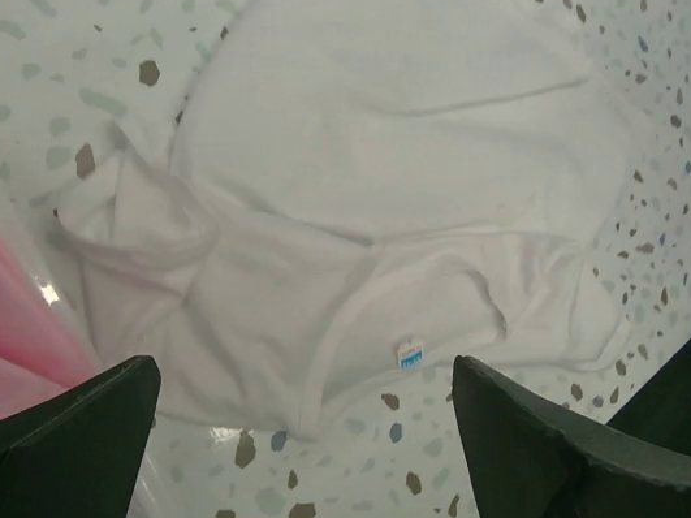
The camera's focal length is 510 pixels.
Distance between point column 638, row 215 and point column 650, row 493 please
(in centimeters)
59.7 cm

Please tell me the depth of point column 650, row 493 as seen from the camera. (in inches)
It's 2.3 in away.

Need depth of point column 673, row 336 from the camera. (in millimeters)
Close to 577 mm.

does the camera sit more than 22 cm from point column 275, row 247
yep

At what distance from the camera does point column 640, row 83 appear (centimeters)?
It's roughly 60.4 cm from the lens.

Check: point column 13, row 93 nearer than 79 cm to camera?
yep

